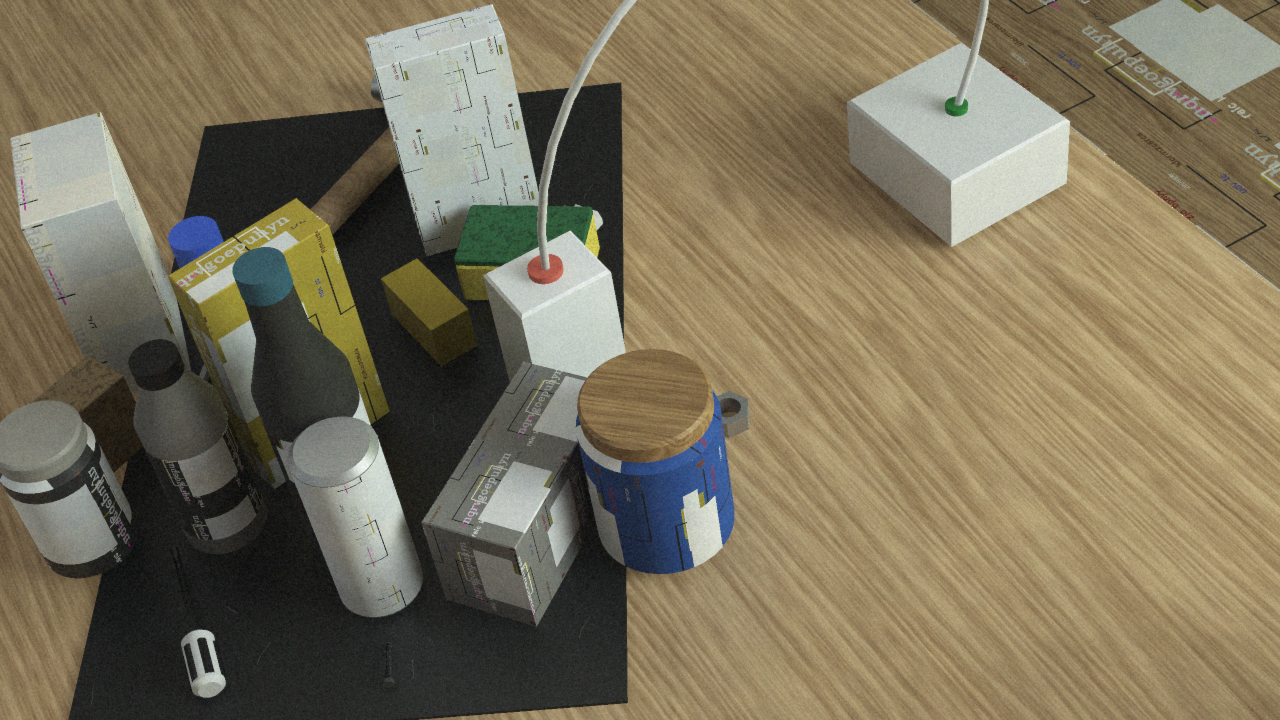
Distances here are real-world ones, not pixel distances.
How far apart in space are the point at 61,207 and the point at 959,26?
160.1 centimetres

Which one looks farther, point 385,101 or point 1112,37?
point 1112,37

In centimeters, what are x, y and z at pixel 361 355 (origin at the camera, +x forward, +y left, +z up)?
(123.0, 18.2, 0.3)

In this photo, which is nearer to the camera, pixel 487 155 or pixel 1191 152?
pixel 487 155

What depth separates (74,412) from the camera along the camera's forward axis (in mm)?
1154

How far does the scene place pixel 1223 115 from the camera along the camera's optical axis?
7.735 ft

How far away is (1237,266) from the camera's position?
127.7 cm

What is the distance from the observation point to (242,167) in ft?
4.848

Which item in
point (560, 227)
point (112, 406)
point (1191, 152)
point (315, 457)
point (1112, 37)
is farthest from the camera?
point (1112, 37)

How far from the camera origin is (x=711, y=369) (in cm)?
127.0

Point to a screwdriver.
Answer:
[199,647]

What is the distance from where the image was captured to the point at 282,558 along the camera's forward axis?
120.0 centimetres

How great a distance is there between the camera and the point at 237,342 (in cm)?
115.2

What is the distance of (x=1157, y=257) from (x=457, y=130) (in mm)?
490

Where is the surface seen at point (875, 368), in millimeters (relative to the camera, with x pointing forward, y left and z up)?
(1253, -157, -6)

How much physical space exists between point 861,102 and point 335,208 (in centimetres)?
39.3

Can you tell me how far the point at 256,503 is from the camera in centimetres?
120.6

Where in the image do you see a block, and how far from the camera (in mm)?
[429, 312], 1287 mm

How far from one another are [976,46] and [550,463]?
42.8cm
